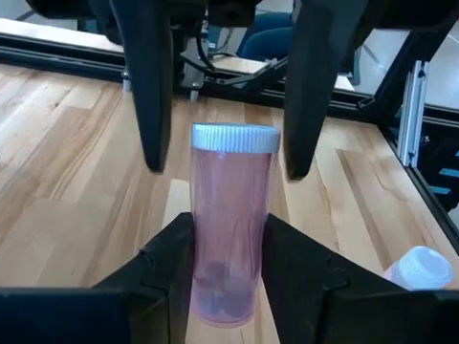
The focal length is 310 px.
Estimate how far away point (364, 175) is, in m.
0.416
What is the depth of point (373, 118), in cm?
52.2
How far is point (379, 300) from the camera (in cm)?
4.7
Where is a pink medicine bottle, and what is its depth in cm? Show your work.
Pixel: (228, 191)
Endpoints: (194, 224), (264, 225)
Size in pixels = √((264 − 194)² + (225 − 224)²) = 70 px
Actual size ≈ 2.1 cm
Distance = focal length × actual size ÷ size in pixels = 310 × 2.1 ÷ 70 = 9.3 cm
